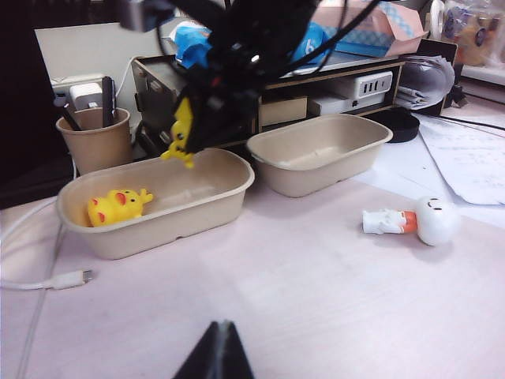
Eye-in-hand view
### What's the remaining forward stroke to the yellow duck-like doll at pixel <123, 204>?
0.238 m

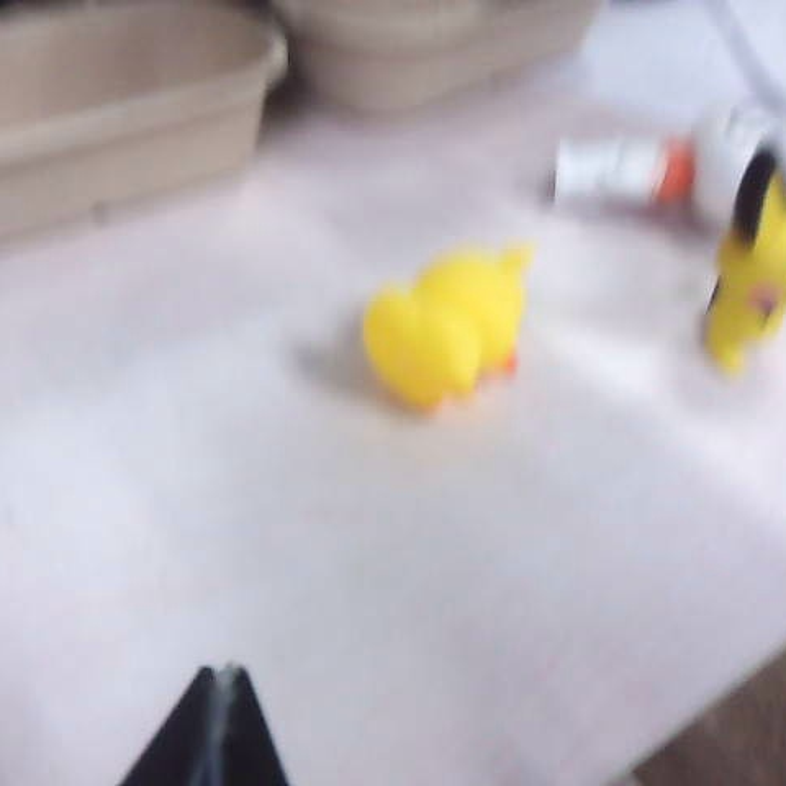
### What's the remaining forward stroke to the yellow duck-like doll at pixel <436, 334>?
0.120 m

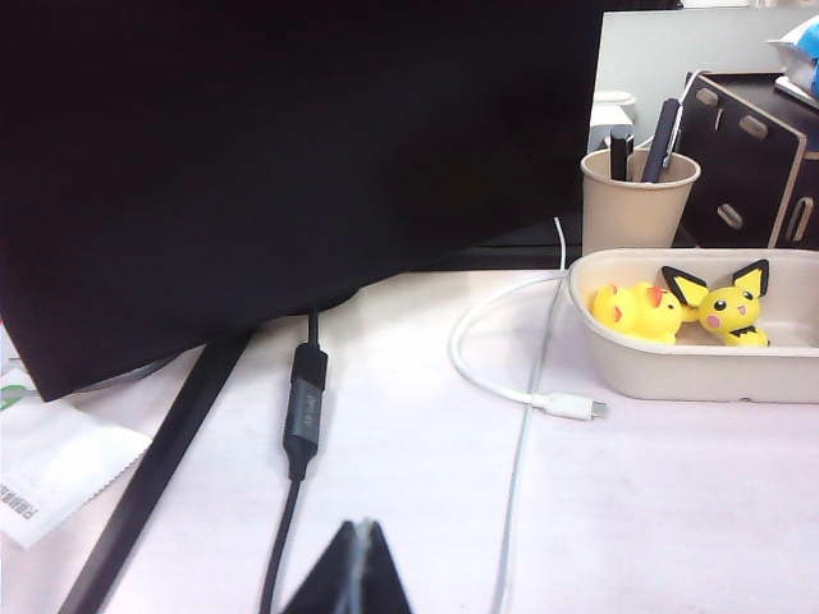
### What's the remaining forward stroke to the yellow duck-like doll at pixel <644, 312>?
0.239 m

